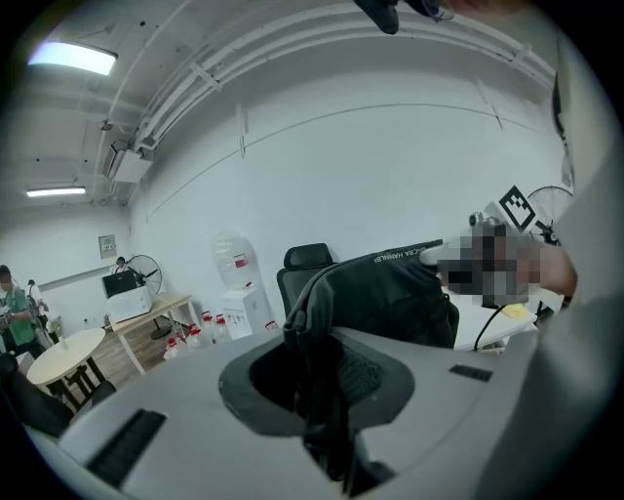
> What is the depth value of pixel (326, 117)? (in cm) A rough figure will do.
93 centimetres
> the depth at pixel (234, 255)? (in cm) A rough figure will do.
112 centimetres
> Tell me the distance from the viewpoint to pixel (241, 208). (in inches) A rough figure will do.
50 inches
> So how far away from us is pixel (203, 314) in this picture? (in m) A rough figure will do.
1.52 metres
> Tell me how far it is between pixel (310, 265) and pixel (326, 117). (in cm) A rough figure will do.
118 centimetres
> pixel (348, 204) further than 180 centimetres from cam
No
